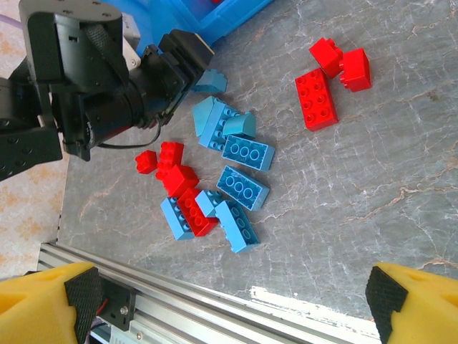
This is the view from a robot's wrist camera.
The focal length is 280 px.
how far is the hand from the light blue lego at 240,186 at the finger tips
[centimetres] 26.5
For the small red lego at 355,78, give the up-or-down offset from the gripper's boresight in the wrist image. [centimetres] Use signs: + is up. +3.3
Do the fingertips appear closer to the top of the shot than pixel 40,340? yes
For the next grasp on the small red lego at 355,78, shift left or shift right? right
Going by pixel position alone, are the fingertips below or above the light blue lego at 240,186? below
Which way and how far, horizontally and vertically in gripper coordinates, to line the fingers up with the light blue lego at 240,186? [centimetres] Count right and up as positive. (+1.1, -10.4)
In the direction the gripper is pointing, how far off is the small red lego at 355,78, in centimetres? 22.1
